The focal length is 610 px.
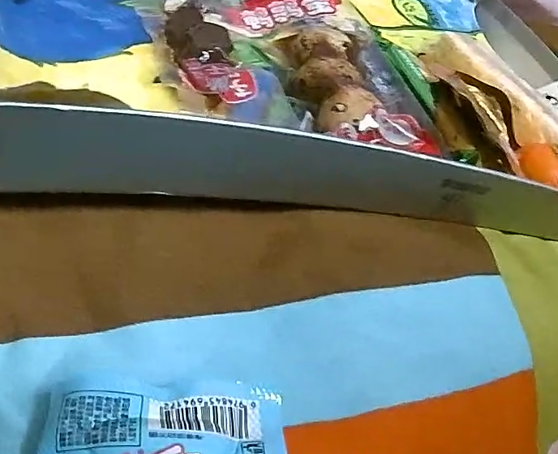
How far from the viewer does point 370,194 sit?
220 mm

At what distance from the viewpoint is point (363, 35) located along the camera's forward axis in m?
0.289

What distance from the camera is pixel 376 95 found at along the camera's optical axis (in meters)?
0.256

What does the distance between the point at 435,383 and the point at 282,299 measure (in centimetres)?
6.0

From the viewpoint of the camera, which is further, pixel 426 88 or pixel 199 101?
pixel 426 88

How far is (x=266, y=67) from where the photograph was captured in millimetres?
272

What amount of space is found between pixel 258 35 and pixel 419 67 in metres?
0.078

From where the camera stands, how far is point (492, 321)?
224 mm

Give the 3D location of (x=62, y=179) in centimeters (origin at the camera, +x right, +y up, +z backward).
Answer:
(-6.5, 1.6, -17.7)

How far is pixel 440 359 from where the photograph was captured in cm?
20.5

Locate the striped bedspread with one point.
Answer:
(404, 387)

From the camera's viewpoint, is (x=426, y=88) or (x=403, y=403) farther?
(x=426, y=88)

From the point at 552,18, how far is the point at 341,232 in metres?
0.383

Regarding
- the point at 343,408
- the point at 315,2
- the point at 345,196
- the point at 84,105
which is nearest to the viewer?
the point at 84,105

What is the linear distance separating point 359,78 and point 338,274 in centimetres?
9.4

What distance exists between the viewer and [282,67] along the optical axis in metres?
0.271

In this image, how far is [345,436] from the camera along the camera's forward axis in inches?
6.89

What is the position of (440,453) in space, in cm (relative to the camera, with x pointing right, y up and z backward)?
(5.5, -7.1, -18.5)
